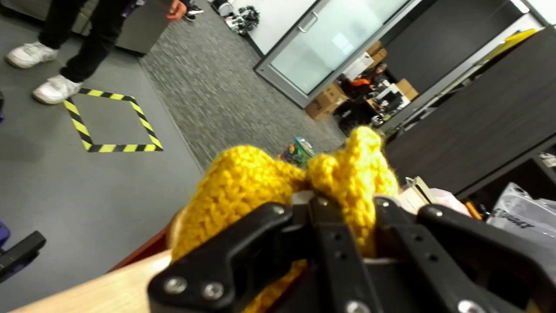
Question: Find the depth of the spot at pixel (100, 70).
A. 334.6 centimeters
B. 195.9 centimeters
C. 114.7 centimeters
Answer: B

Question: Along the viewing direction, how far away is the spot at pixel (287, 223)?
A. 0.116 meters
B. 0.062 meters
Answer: A

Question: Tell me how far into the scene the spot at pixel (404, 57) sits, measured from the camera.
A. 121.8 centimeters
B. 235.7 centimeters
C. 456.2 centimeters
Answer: C

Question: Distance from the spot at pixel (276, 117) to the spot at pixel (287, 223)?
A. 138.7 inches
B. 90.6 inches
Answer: A

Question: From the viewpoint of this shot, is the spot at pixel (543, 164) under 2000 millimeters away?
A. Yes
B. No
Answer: A

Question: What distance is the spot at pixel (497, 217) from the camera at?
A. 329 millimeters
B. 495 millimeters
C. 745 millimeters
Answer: C

